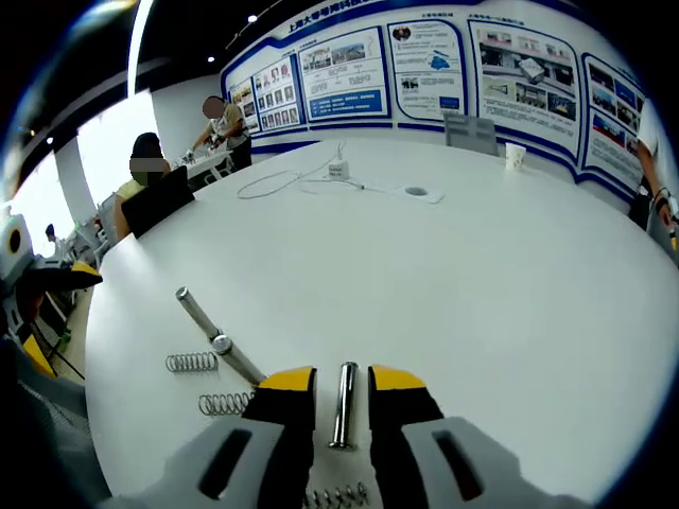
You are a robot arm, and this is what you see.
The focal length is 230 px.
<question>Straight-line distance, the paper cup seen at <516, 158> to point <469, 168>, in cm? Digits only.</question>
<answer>18.9</answer>
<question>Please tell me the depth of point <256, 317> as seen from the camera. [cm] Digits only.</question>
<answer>18.5</answer>
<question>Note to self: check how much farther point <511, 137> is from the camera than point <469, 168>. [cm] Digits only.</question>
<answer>71.9</answer>
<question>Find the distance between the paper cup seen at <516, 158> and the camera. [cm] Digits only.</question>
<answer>46.8</answer>
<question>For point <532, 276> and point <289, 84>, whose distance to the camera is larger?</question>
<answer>point <289, 84></answer>
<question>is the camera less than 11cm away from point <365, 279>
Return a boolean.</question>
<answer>False</answer>
